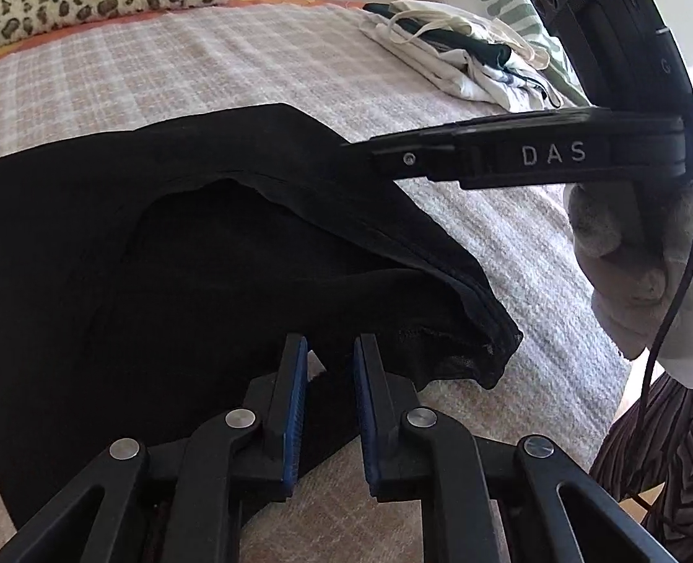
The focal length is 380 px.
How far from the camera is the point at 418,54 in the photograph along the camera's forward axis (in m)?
0.366

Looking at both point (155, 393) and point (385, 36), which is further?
point (385, 36)

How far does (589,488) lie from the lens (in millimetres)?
54

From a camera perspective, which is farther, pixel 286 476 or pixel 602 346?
pixel 602 346

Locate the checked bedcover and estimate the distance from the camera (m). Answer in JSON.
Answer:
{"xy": [152, 65], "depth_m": 0.257}

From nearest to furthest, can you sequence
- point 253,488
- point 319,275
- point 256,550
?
point 253,488 → point 256,550 → point 319,275

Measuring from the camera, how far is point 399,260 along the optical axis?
0.178 metres

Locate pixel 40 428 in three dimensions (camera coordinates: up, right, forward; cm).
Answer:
(-5.5, -10.5, 9.3)

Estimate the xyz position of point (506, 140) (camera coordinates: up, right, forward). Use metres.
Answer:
(0.040, 0.048, 0.099)

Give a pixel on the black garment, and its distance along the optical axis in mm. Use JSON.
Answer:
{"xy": [165, 282], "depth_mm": 139}

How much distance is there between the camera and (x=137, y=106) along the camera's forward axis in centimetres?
22.1

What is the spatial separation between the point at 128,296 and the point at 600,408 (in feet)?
0.837

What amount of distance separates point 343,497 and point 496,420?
83mm

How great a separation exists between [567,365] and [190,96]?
0.316 m

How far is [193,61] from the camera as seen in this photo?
274 mm

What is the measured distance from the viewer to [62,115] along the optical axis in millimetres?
196

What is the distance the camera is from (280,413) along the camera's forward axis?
0.264 ft

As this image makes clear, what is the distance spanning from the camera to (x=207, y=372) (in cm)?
12.7

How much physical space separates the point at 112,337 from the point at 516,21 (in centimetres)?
85.3
